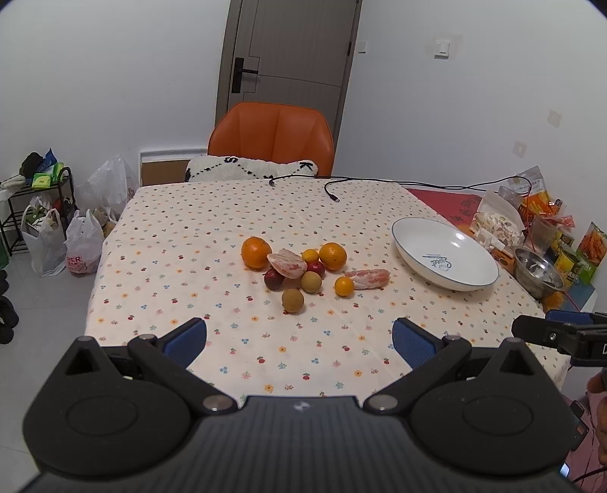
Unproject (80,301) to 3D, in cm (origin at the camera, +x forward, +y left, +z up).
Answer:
(111.3, 114.0, -25.0)

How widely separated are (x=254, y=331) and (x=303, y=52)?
72.99 inches

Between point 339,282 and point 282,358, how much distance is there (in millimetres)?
126

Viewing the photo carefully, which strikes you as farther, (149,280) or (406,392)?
(149,280)

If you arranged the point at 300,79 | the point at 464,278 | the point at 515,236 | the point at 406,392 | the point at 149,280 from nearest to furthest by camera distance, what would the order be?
the point at 406,392, the point at 149,280, the point at 464,278, the point at 515,236, the point at 300,79

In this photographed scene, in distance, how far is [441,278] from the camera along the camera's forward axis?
35.6 centimetres

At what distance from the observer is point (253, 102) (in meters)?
1.01

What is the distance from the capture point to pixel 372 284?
14.30 inches

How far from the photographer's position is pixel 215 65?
137.9 cm

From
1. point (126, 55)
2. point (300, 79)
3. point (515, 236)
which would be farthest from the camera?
point (300, 79)

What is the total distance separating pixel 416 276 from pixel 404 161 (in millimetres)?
1153

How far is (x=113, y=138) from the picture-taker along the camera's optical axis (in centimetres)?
136.2

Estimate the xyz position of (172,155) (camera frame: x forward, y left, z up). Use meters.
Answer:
(1.573, 0.815, 0.617)

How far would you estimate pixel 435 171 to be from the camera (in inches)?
46.69

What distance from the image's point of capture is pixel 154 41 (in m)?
1.14

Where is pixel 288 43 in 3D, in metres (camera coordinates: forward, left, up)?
(1.436, 0.084, 1.338)

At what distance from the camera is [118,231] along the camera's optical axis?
1.284ft

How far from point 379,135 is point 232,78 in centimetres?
96.1

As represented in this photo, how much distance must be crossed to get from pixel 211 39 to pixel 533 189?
1.79 meters

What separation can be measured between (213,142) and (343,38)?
1.36 m

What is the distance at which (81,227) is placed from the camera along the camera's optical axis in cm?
111.0

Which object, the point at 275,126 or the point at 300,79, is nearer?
the point at 275,126

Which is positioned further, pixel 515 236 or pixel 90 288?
pixel 90 288
